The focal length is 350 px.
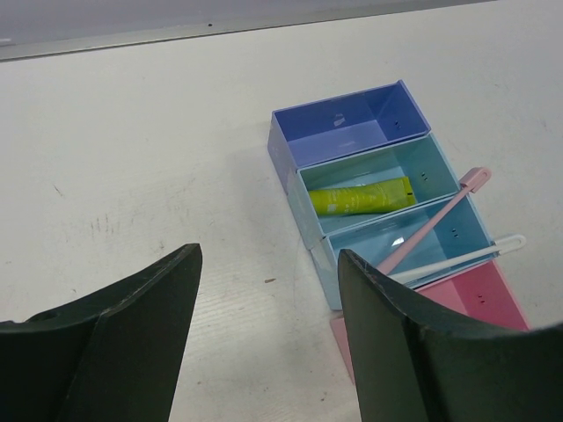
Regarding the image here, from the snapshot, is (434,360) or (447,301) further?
(447,301)

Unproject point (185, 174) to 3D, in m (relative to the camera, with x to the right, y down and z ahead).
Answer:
(-0.112, -0.048, 0.410)

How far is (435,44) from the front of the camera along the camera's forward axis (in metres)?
0.543

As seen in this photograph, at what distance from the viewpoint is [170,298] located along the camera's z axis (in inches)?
4.35

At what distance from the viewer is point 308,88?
478 mm

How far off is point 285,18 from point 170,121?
254mm

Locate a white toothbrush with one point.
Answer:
(457, 256)

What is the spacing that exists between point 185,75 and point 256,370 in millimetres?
375

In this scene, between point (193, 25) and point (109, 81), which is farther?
point (193, 25)

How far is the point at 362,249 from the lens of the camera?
40.5 cm

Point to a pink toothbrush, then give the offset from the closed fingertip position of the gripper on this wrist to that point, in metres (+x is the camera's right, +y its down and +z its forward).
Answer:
(432, 222), offset (0.168, -0.009, 0.218)

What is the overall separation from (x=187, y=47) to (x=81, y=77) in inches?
5.61

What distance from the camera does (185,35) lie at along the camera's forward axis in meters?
0.485

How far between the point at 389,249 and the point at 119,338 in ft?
1.222

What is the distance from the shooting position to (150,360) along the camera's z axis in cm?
9.6

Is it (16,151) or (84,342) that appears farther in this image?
(16,151)

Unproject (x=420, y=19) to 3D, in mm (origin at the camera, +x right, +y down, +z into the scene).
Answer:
(230, -319, 558)

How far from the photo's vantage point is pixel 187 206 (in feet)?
1.304

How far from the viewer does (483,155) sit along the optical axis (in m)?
0.483
